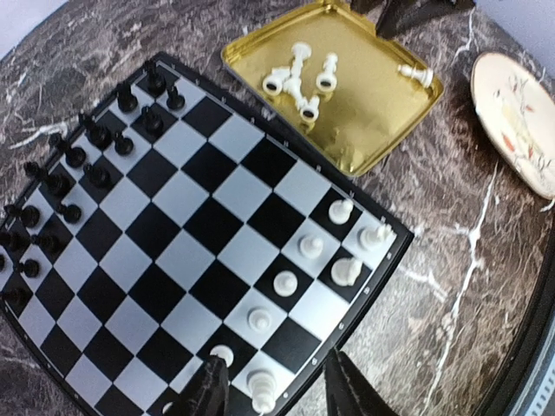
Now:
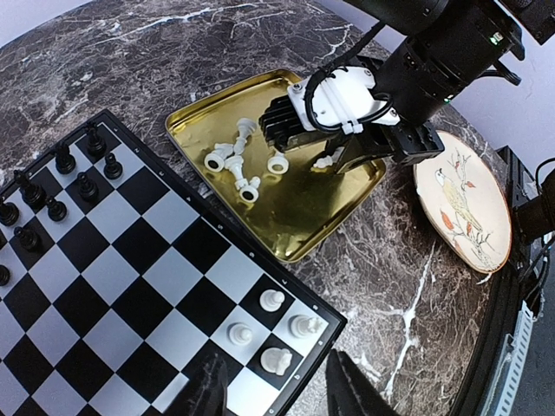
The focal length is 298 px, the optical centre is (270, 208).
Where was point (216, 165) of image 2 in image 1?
[274, 88]
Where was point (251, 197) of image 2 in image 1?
[311, 115]
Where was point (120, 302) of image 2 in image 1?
[191, 222]
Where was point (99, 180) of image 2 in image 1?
[162, 113]
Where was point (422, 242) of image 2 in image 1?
[484, 162]
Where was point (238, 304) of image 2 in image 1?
[307, 217]
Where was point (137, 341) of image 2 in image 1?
[209, 260]
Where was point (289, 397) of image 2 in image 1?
[358, 312]
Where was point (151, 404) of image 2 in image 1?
[223, 321]
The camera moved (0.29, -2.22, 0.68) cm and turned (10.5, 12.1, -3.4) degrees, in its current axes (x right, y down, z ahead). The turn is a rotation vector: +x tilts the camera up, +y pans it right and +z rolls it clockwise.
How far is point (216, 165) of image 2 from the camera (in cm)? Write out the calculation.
Same point in image 1: (274, 88)
Lens distortion: too large to triangulate
Depth ≈ 25.6 cm
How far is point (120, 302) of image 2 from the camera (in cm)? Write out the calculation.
Same point in image 1: (191, 222)
Lens distortion: too large to triangulate
Depth ≈ 17.8 cm
